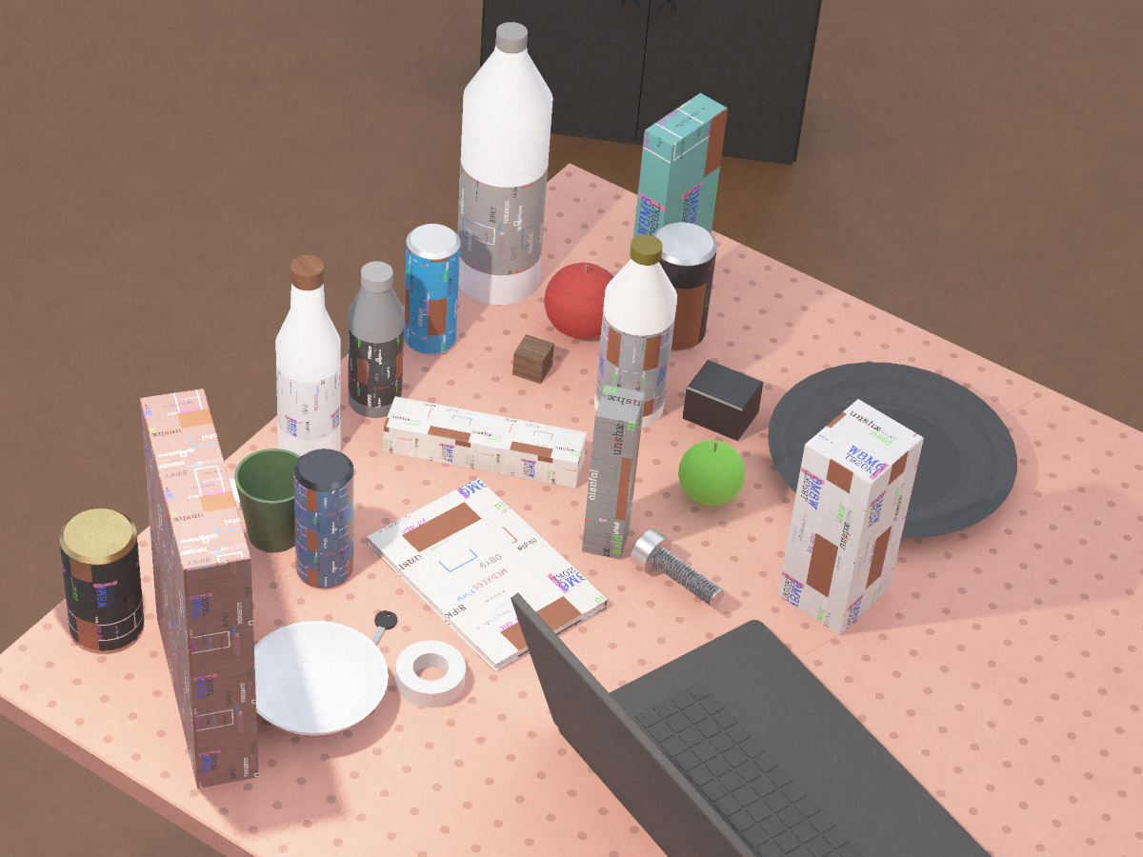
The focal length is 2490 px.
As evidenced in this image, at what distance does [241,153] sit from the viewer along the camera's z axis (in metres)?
4.077

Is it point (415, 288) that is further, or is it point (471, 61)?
point (471, 61)

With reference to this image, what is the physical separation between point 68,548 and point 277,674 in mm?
215

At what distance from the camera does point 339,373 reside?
91.76 inches

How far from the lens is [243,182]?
4024 millimetres

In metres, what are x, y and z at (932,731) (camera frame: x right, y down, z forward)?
(0.319, 0.268, 2.202)

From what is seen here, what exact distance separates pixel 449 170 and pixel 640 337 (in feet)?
5.782

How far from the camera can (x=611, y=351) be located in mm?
2398

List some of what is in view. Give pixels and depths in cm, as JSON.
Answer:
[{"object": "can", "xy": [689, 278], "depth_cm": 246.9}]

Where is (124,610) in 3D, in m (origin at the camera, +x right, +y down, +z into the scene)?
(-0.391, 0.159, 2.175)

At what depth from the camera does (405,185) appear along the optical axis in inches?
159.29

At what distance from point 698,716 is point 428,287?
536mm

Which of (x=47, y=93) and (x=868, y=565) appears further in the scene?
(x=47, y=93)

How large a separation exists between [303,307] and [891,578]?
1.960 ft

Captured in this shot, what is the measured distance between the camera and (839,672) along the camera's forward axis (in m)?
2.244

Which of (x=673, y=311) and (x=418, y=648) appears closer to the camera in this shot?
(x=418, y=648)

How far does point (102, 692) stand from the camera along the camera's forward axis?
2173mm

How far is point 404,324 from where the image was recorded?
251.0 cm
